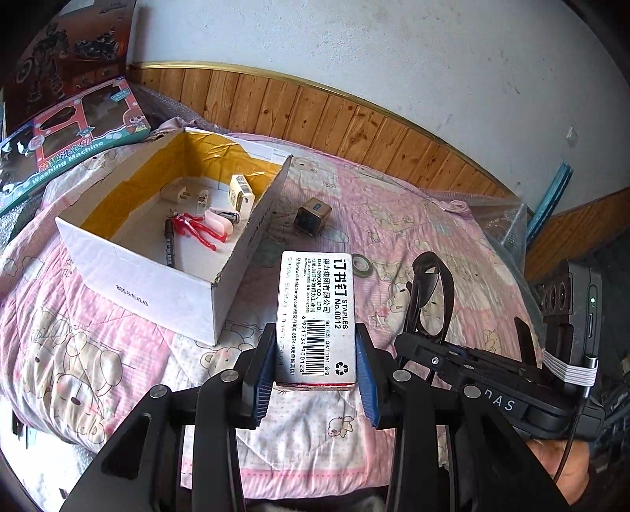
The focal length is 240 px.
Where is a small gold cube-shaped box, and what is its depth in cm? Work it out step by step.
Pixel: (312, 221)
Edges: (303, 232), (320, 200)
Apparent span = sqrt((320 - 303)**2 + (232 - 200)**2) = 36 px
Physical span ~ 7.0 cm
Depth = focal length * physical span / apparent span = 240 * 7.0 / 36 = 46.7 cm
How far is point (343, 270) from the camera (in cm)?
12.3
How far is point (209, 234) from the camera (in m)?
0.363
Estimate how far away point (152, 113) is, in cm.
51.9
